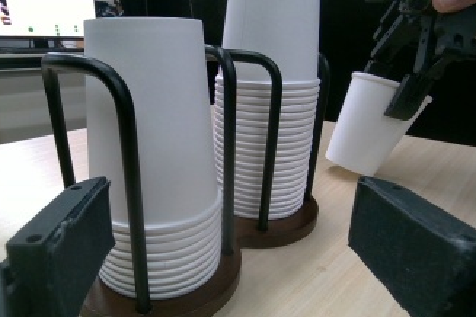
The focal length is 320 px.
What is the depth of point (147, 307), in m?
0.155
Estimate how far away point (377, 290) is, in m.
0.186
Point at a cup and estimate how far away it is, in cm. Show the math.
Pixel: (367, 134)
Endpoints: (358, 172), (394, 81)
Size in the image = √((394 - 358)² + (172 - 81)²) = 98 px
Actual size ≈ 9.1 cm
Depth = focal length × actual size / size in the image = 320 × 9.1 / 98 = 29.7 cm
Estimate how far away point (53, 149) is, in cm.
43.1
